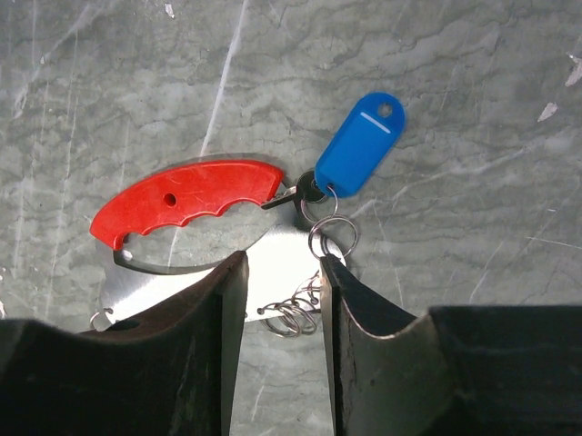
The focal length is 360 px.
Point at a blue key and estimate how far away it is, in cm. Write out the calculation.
Location: (370, 131)
Opposite edges: (327, 195), (393, 97)
Size in pixels = sqrt((393 - 327)^2 + (195 - 97)^2) = 118 px
Real size: about 4.9 cm
Depth = focal length * real size / size in pixels = 360 * 4.9 / 118 = 14.9 cm
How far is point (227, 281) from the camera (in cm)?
10.5
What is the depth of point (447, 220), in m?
0.153
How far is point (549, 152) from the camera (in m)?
0.136
